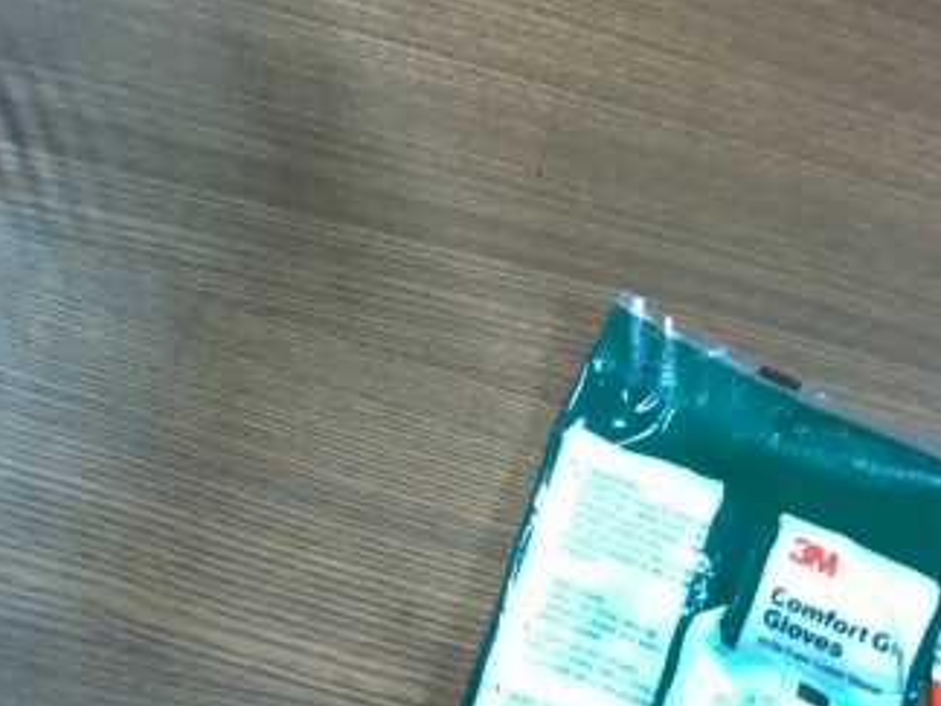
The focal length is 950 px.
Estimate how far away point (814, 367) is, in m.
0.326
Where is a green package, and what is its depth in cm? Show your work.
Location: (739, 530)
Edges: (527, 520), (929, 652)
Span in pixels = sqrt((929 - 527)^2 + (652 - 520)^2) = 423 px
Real span: about 13.3 cm
Distance from the camera = focal length * real span / span in pixels = 950 * 13.3 / 423 = 29.9 cm
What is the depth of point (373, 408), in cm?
29.7
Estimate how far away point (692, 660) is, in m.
0.277
